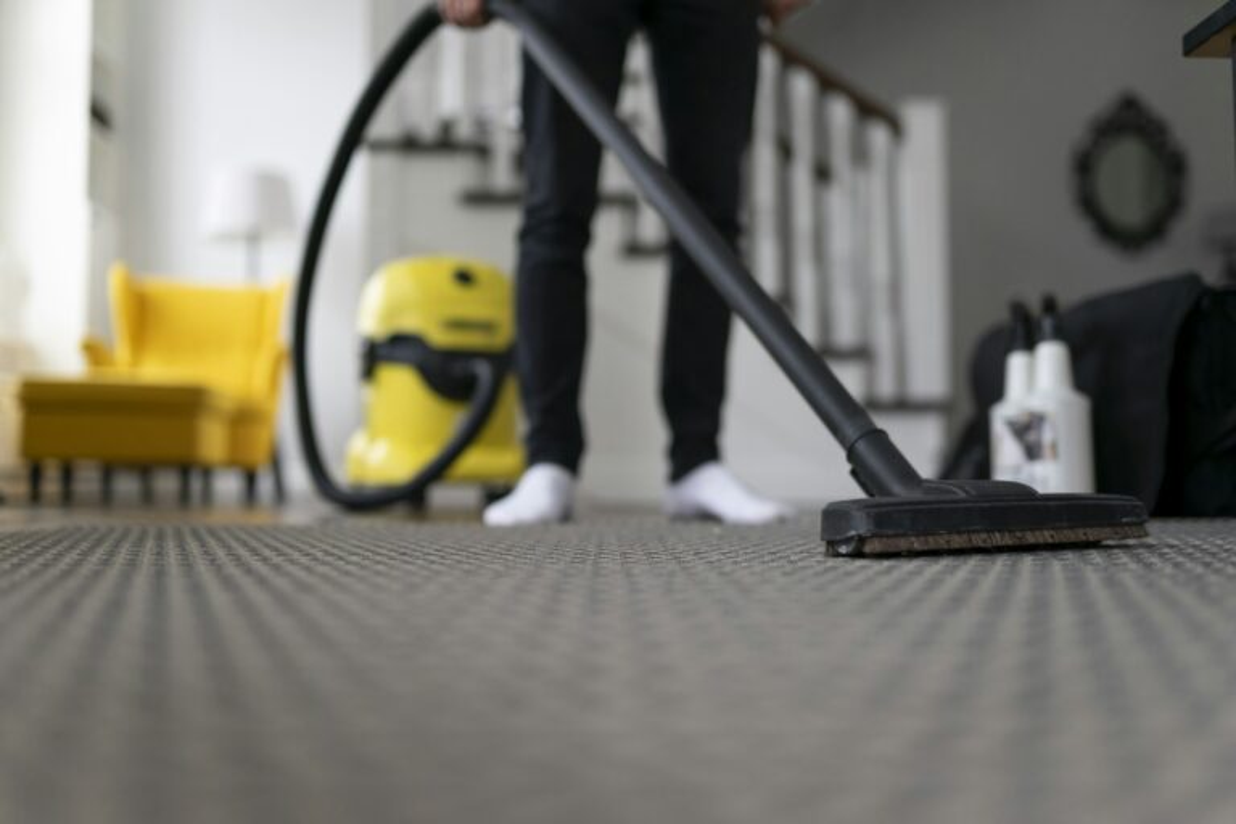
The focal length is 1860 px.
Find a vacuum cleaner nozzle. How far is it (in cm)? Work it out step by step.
Pixel: (977, 520)
Opposite edges: (823, 523), (1145, 514)
Apparent size = √((1145 - 823)² + (523 - 514)²) = 322 px
Real size ≈ 32.4 cm
Distance = focal length · real size / apparent size = 1860 · 32.4 / 322 = 187.2 cm
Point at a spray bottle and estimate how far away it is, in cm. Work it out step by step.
Pixel: (1059, 416)
Opposite edges: (1046, 296), (1066, 491)
Apparent size = √((1066 - 1046)² + (491 - 296)²) = 196 px
Real size ≈ 27.0 cm
Distance = focal length · real size / apparent size = 1860 · 27.0 / 196 = 256.2 cm
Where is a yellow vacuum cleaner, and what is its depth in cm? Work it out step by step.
Pixel: (435, 374)
Opposite edges: (422, 499), (438, 258)
Apparent size = √((438 - 422)² + (499 - 258)²) = 242 px
Real size ≈ 51.5 cm
Distance = focal length · real size / apparent size = 1860 · 51.5 / 242 = 395.8 cm
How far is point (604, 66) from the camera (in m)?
2.56
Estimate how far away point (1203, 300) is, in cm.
257.2
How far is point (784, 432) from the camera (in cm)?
471.2
